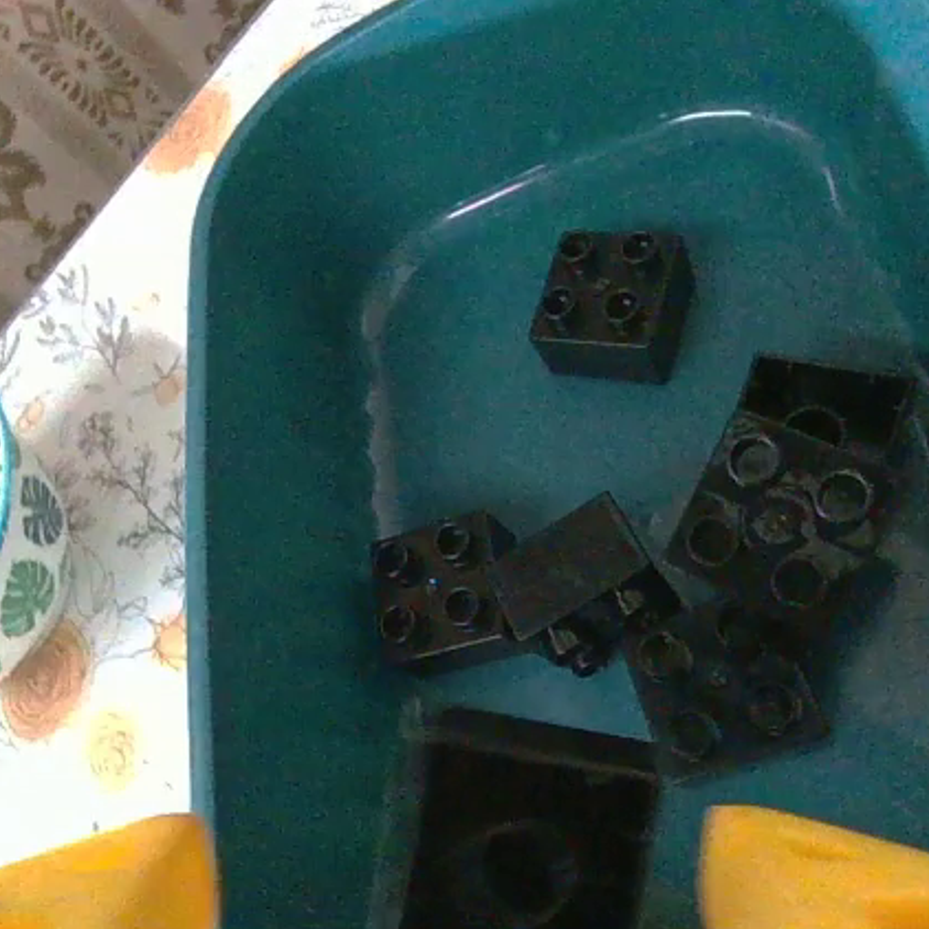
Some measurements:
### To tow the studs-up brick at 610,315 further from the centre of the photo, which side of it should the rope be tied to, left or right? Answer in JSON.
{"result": "right"}

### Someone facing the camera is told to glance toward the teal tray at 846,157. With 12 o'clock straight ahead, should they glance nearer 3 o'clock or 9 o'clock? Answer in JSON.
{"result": "9 o'clock"}

